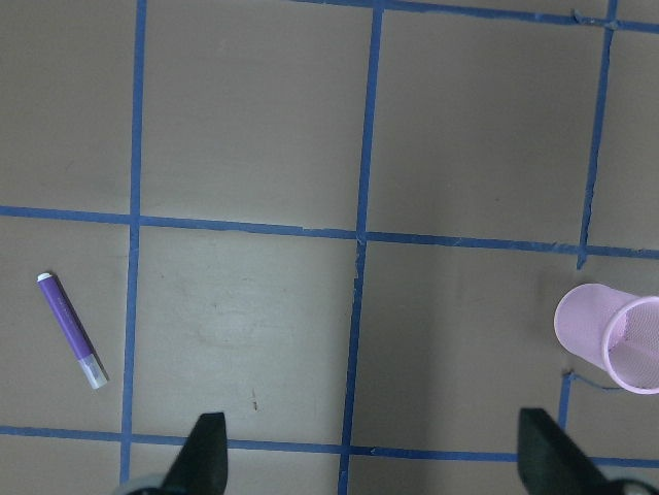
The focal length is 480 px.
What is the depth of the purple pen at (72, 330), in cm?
50.7
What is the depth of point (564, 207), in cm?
51.4
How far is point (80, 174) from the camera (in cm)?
49.7
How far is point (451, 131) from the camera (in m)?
0.503
